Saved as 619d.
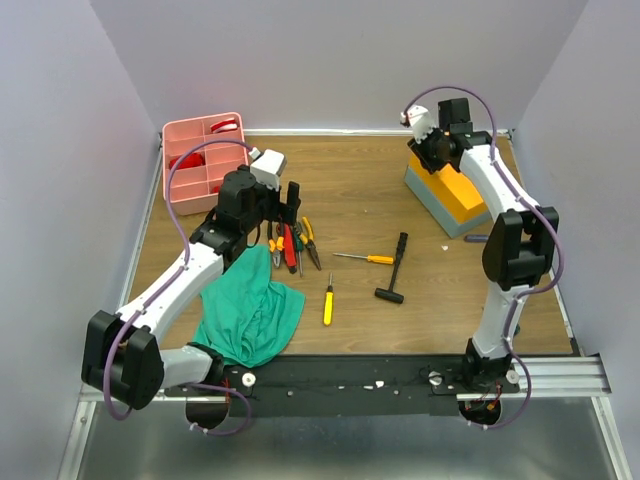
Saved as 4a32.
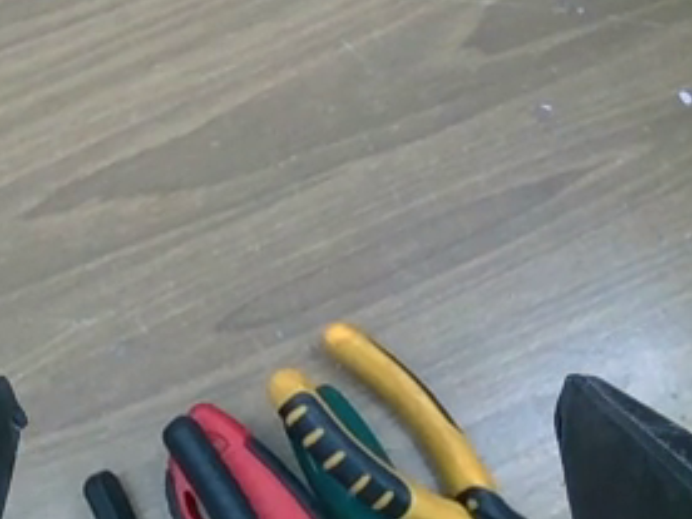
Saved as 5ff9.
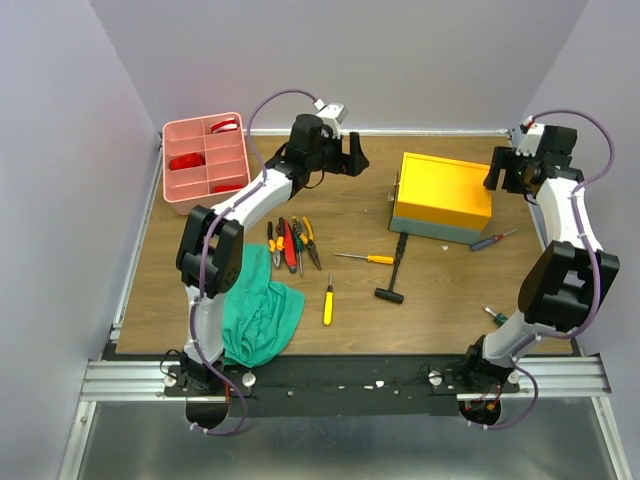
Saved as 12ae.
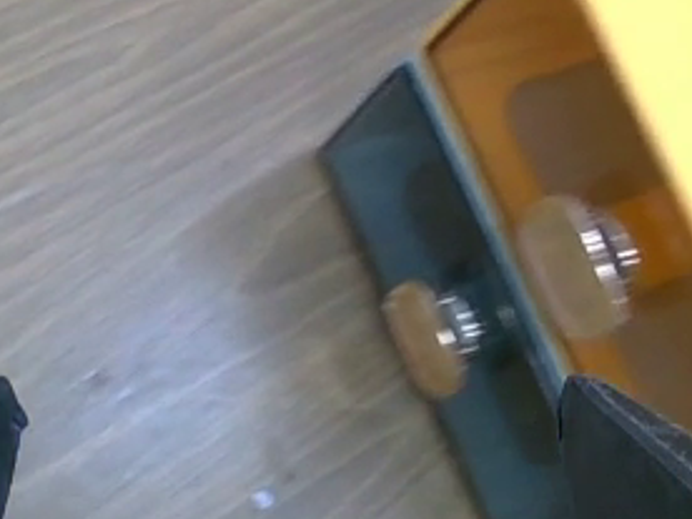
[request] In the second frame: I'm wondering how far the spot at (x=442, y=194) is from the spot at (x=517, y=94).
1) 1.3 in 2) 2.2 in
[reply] 2) 2.2 in
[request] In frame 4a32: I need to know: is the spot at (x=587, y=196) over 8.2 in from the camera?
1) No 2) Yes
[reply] 2) Yes
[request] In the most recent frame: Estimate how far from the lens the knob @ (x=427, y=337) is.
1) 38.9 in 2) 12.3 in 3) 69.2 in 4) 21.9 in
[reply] 2) 12.3 in
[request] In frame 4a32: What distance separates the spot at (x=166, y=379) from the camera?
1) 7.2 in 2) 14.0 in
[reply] 2) 14.0 in
